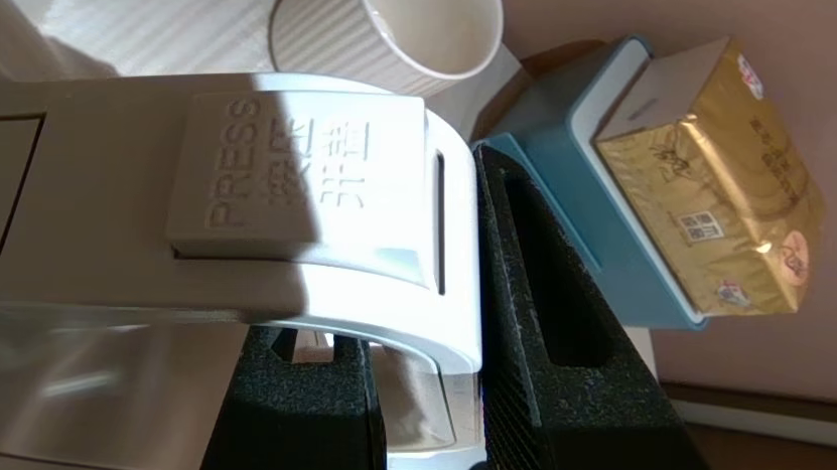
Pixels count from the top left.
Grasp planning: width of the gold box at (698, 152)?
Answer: around 10cm
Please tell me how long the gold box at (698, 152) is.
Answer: around 17cm
